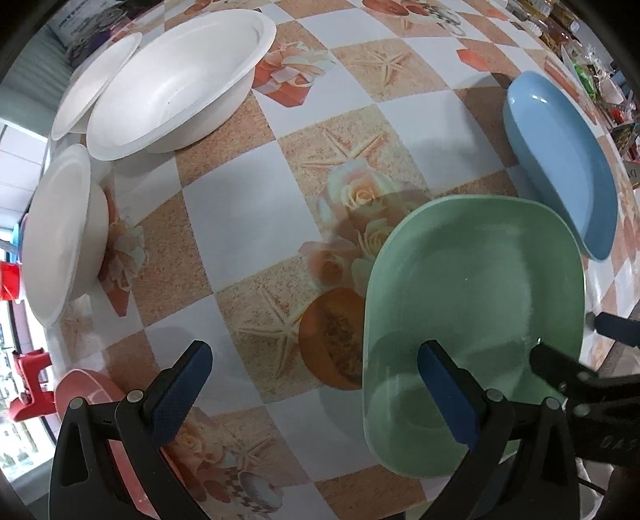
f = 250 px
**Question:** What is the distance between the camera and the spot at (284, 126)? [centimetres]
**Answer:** 12.1

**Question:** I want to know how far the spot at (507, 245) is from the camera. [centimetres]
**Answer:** 10.4

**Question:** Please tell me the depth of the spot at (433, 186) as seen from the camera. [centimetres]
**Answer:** 11.4

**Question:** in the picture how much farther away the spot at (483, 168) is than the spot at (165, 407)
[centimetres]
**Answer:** 4.9

